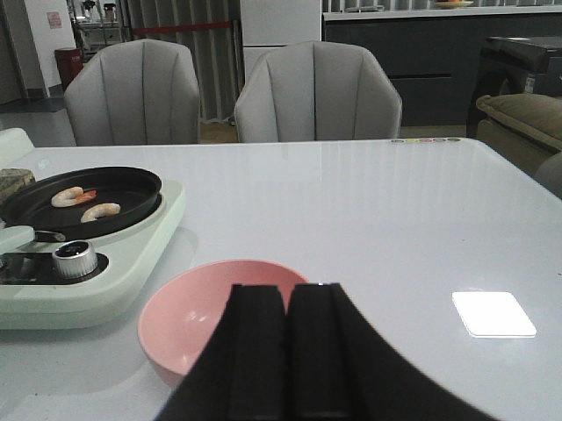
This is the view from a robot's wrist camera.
How far apart are the point at <70, 92> and the point at <205, 224> in real space, point to point in millimetres? Just the number.
=> 1238
What distance is the point at <465, 388> from the camera at in millimetres? Just the number.
=> 329
Which sits in front relative to the camera, the point at <165, 98> or the point at <205, 224>?
=> point at <205, 224>
Using depth, how far is the point at <374, 239> from the point at <361, 88> in millimetres? Just the number.
=> 880
Say the depth of the point at <361, 88>. Report lengths in millimetres. Just the number.
=> 1315
What distance is the point at <121, 179> from the camera at in millimetres? Just the number.
=> 565
Tell me which of the point at <374, 239> and the point at <70, 92> sits nearer to the lens.
=> point at <374, 239>
How far is it from the point at <165, 98> over to the point at <121, 179> in millimetres? Just the number.
=> 1130
